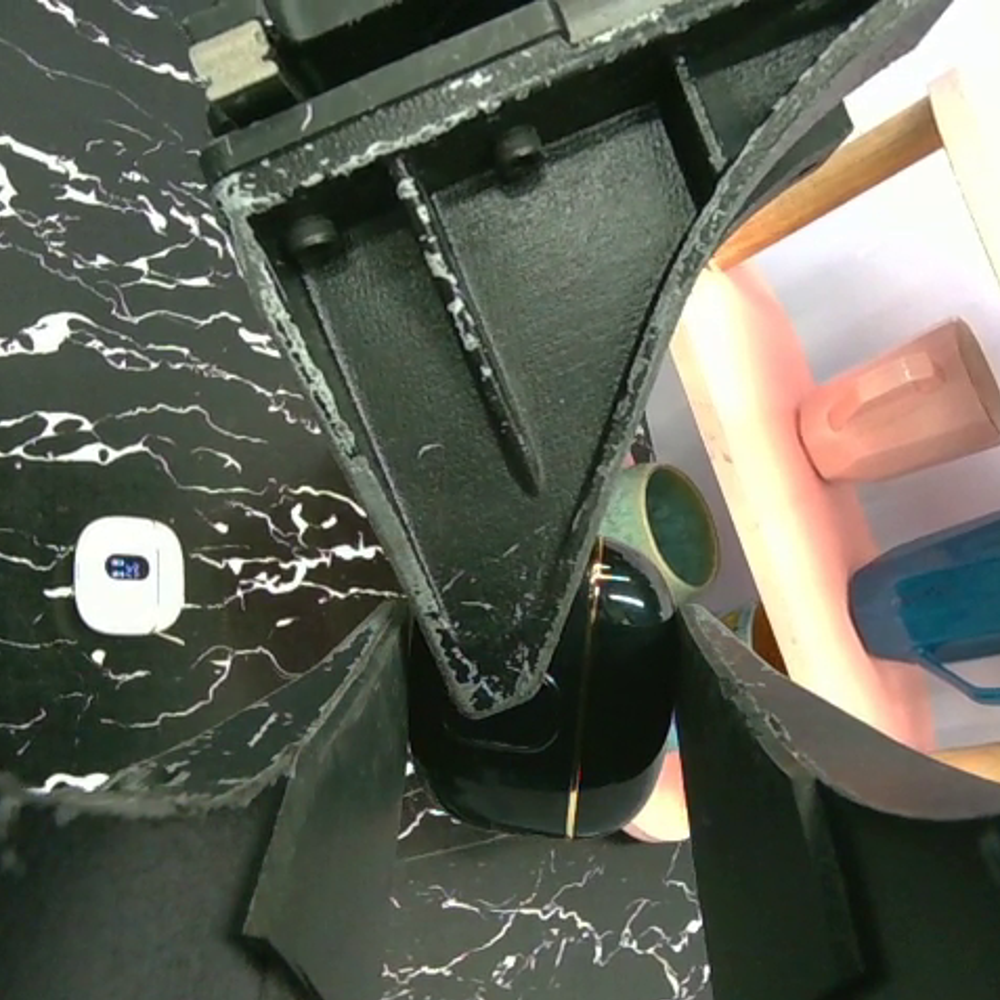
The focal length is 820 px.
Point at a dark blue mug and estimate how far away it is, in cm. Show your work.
Position in the image: (980, 588)
Endpoints: (937, 534), (996, 702)
Apparent size = sqrt((996 - 937)**2 + (702 - 534)**2) = 178 px
Actual size ~ 10.0 cm
Distance from the camera = focal length * actual size / apparent size = 820 * 10.0 / 178 = 46.1 cm
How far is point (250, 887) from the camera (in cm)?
6.3
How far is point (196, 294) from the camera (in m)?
0.460
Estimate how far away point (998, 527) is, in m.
0.460
